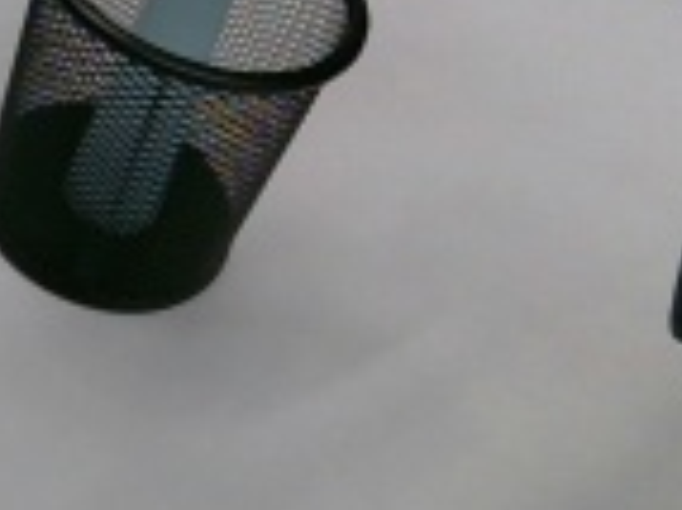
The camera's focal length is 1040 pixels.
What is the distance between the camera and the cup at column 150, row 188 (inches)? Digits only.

10.4

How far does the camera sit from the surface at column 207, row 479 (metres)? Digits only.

0.282

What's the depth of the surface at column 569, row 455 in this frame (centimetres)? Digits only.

34.4

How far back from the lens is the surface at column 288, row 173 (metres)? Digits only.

0.372

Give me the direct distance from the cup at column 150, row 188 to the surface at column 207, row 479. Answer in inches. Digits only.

3.1

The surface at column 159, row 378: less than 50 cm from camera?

yes

